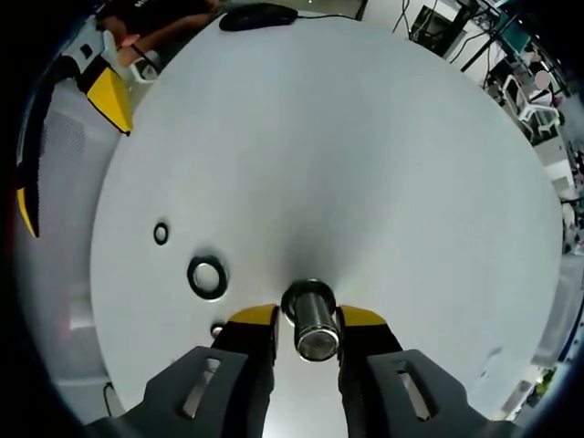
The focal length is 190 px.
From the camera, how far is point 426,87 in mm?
151

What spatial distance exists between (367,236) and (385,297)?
0.163 ft

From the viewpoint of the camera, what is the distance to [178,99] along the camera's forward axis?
14.7 cm

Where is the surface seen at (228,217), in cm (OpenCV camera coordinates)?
(-5.1, -0.4, 13.5)

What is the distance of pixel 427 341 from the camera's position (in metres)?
0.126

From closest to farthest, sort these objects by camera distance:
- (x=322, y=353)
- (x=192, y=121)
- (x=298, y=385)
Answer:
(x=322, y=353) → (x=298, y=385) → (x=192, y=121)

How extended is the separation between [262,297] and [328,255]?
56mm

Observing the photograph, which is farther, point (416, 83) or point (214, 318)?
point (416, 83)

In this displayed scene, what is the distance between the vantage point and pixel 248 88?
14.7cm

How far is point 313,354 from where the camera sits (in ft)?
0.212

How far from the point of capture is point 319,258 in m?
0.133

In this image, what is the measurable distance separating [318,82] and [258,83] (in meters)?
0.056

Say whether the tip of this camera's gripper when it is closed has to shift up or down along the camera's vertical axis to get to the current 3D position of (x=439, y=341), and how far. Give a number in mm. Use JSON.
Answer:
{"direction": "down", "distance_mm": 55}

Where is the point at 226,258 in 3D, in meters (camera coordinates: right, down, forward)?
(-0.052, 0.026, 0.133)

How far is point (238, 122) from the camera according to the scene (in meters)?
0.143

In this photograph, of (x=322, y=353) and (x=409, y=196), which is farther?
(x=409, y=196)

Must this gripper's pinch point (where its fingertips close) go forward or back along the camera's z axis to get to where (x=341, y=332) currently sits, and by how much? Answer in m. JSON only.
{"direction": "back", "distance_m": 0.048}

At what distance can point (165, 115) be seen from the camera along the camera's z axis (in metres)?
0.145

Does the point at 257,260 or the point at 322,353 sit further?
the point at 257,260

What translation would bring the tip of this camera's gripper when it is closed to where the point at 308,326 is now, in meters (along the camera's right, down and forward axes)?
(0.000, -0.021, -0.055)

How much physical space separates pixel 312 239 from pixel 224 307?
0.083 meters

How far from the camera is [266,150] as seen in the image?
5.52 inches

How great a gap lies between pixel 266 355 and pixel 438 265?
151 mm

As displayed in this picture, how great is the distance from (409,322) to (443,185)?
0.411 feet

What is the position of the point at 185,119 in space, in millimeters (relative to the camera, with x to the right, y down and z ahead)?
(-109, -100, 144)

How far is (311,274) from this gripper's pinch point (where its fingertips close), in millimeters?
27

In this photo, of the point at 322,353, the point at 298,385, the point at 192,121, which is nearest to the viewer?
the point at 322,353
